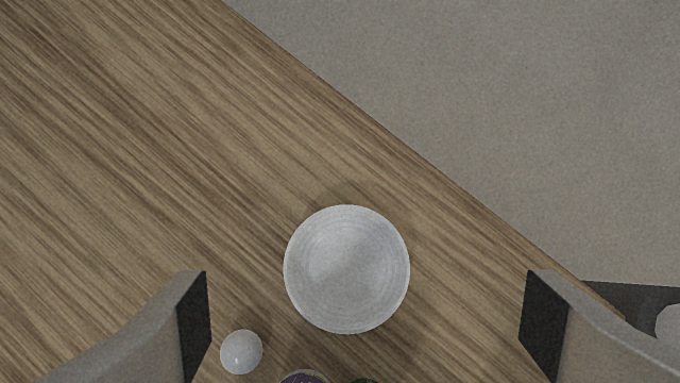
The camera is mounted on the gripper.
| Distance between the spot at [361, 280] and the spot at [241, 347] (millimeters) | 140mm |
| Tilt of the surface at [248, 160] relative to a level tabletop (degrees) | 0 deg |
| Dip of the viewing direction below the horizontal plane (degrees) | 79 deg |
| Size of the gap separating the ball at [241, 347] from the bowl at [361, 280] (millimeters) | 52mm |
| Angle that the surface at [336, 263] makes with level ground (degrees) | 0 deg |
